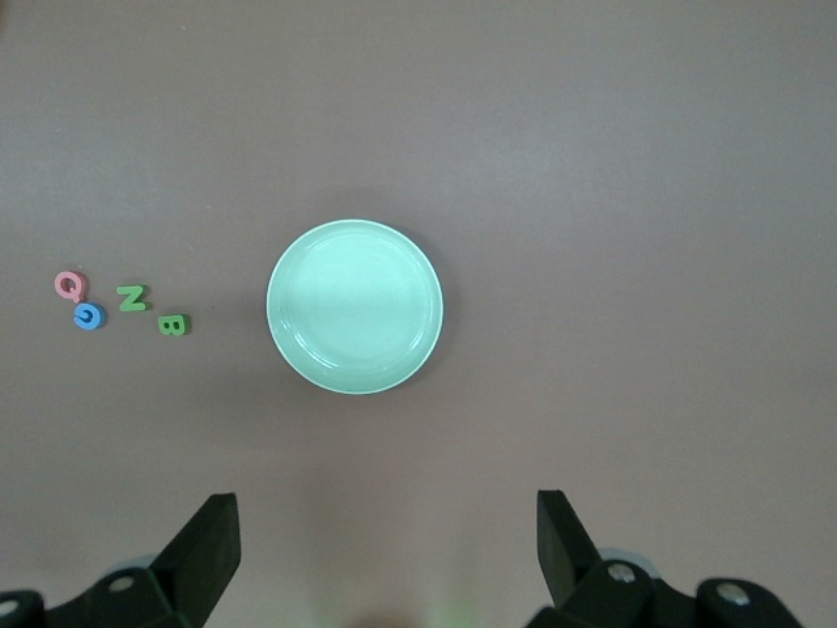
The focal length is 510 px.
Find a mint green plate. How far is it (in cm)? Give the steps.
Position in the image: (353, 288)
Edges: (267, 306), (442, 306)
Size in the image = 442 - 267 = 175 px
True size ≈ 19.7 cm
Depth = focal length · true size / size in the image = 510 · 19.7 / 175 = 57.4 cm
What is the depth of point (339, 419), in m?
0.615
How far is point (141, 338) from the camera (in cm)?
60.6
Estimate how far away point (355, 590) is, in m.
0.656
